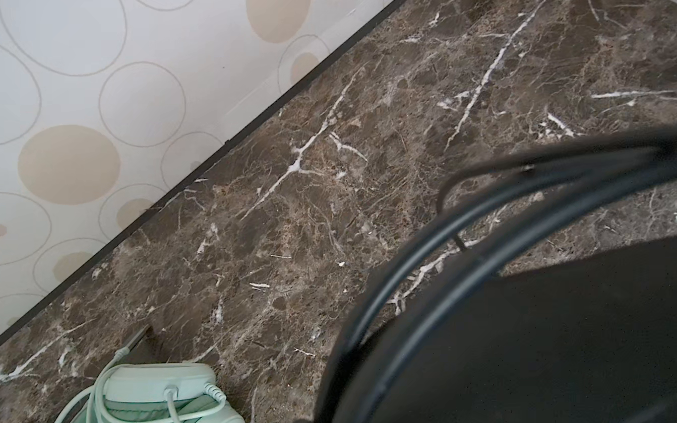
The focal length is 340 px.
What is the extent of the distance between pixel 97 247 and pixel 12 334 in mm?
159

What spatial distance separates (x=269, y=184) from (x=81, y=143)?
0.227 meters

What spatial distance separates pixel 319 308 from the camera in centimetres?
38.2

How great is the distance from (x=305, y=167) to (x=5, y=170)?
1.112 feet

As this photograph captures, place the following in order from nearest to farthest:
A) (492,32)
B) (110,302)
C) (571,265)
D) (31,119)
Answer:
(571,265), (31,119), (110,302), (492,32)

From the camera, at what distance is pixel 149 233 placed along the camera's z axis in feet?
1.518

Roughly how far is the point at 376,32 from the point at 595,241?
402 millimetres

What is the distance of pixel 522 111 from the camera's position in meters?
0.452

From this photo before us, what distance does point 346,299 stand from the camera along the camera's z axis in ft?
1.252

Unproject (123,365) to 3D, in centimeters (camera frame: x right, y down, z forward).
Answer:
(-21.2, 14.2, 31.1)

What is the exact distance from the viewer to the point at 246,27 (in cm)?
46.4

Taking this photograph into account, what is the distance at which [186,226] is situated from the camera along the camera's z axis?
0.458 metres

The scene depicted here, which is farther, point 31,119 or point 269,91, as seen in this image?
point 269,91

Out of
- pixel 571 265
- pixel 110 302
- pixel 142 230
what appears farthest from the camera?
pixel 142 230

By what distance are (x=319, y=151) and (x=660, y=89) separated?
413 mm

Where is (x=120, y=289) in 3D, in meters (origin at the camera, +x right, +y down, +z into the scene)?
(-0.293, 0.099, 0.432)

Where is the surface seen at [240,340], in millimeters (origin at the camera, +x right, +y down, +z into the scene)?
(-116, 142, 380)

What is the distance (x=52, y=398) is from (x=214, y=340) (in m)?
0.219

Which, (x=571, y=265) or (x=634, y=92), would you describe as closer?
(x=571, y=265)

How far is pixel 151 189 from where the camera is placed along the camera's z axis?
49.6 cm

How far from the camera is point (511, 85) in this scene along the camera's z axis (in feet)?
1.546

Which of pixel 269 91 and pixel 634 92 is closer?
pixel 634 92

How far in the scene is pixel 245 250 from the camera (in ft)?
1.406
